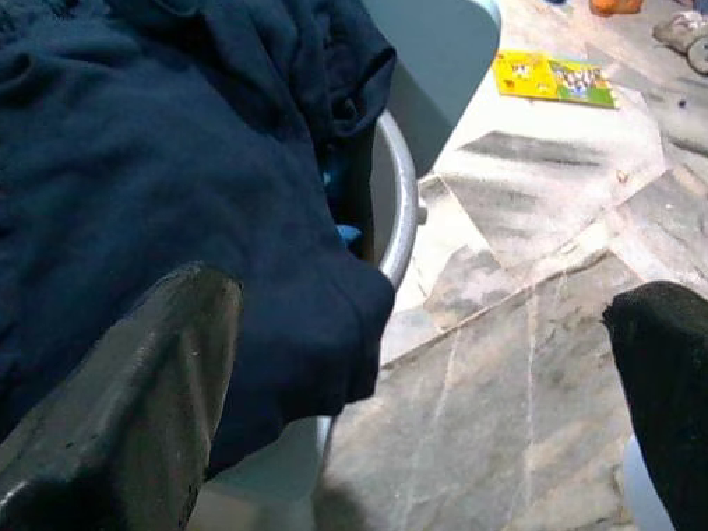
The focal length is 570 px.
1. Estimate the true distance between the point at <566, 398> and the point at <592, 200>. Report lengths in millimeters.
approx. 451 millimeters
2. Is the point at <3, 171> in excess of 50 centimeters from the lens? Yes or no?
no
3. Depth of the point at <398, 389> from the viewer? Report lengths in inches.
approx. 34.0 inches
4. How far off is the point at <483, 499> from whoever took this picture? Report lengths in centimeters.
approx. 79.0 centimeters
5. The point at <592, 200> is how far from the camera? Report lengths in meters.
approx. 1.137 meters
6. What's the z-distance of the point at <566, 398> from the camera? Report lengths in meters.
approx. 0.894 meters
